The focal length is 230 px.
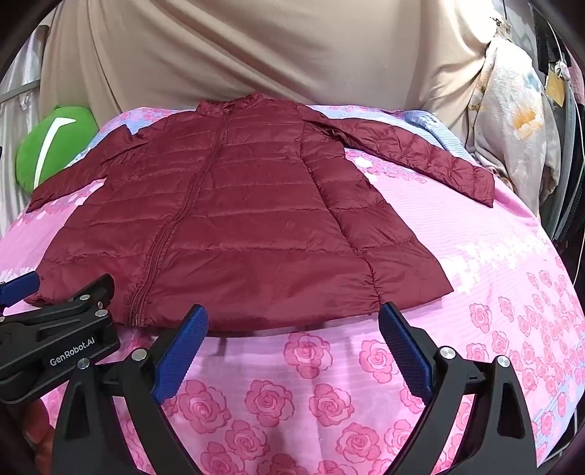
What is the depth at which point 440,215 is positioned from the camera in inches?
11.59

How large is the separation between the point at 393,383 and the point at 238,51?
697 millimetres

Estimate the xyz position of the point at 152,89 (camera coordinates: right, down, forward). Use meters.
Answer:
(-0.415, -0.448, 0.463)

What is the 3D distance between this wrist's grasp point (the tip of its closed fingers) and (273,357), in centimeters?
6.4

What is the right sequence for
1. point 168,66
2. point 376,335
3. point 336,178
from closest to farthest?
point 376,335 < point 336,178 < point 168,66

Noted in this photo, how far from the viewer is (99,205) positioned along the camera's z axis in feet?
0.970

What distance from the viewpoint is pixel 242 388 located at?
14.0cm

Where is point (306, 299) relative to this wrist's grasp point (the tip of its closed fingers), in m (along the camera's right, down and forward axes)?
(0.009, 0.009, 0.042)

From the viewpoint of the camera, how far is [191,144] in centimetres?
40.1

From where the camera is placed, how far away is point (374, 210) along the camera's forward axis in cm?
26.0

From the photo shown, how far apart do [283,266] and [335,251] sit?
0.054 meters

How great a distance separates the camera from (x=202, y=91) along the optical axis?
511 millimetres

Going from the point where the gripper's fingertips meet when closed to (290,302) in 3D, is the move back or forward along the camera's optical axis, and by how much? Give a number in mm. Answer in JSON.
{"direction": "forward", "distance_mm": 40}

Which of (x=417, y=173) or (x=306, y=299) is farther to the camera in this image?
(x=417, y=173)

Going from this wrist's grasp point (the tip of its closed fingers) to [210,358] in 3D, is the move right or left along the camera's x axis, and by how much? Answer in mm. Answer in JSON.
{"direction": "left", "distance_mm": 67}

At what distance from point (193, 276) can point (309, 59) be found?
609 mm

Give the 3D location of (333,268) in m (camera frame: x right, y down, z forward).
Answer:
(0.035, 0.023, 0.193)

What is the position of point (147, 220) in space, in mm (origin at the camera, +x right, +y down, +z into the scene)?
(-192, -27, 255)

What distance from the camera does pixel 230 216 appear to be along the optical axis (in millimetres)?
252

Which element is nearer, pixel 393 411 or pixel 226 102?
pixel 393 411

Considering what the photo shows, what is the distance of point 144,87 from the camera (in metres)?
0.447

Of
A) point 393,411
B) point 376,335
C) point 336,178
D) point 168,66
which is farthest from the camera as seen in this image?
point 168,66

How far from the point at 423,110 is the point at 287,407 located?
30.75 inches

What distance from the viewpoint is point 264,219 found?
0.815 feet

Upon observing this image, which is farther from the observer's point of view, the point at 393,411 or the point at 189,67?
the point at 189,67

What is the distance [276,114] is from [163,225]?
0.354 meters

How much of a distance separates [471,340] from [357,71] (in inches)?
27.18
